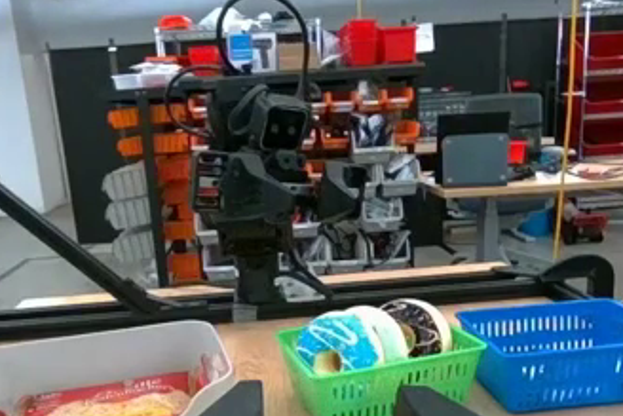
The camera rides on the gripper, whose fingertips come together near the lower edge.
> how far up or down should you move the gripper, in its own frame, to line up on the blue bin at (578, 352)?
14.7 cm down
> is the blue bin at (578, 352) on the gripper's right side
yes
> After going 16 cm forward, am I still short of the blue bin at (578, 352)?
yes
